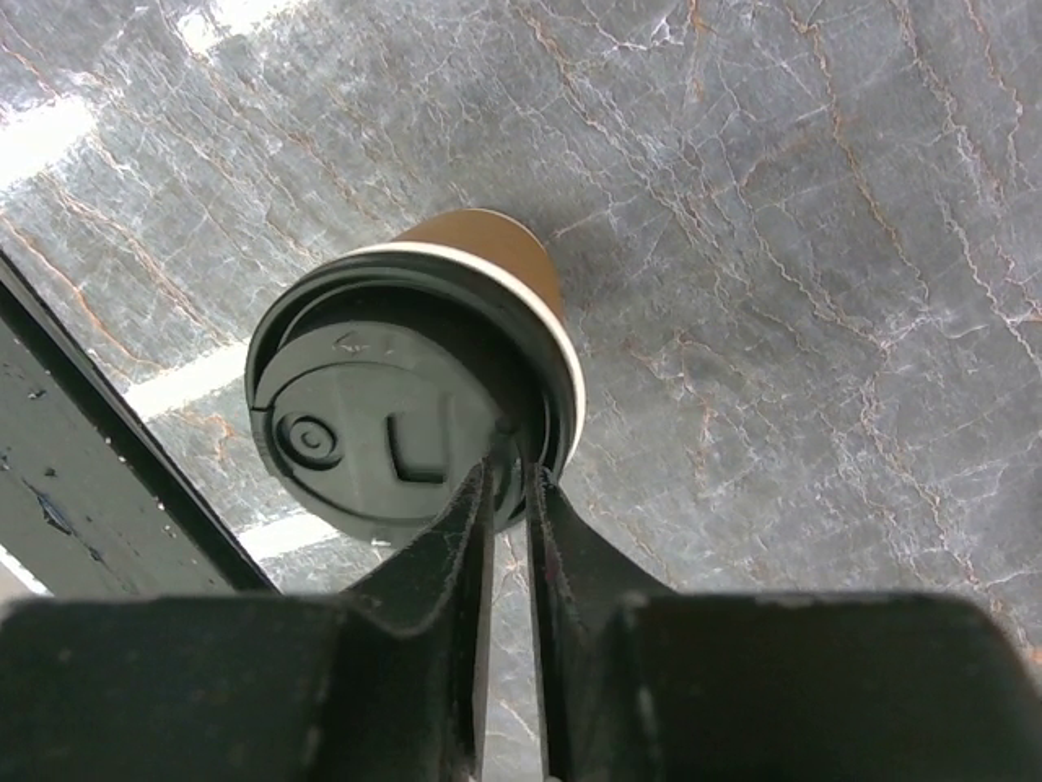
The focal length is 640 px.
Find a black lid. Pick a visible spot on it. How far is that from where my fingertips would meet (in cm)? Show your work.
Where the fingertips would meet: at (509, 481), depth ≈ 14.9 cm
Black lid: at (385, 383), depth ≈ 14.9 cm
Ahead = object depth - fingertip depth = 14.9 - 14.9 = 0.0 cm
Right of the fingertips ≈ -2.9 cm
Down from the fingertips ≈ -2.3 cm
Distance = √(ahead² + right² + down²) = √(0.0² + (-2.9)² + (-2.3)²) = 3.7 cm
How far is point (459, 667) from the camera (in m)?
0.08
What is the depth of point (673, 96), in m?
0.21
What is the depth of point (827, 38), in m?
0.20
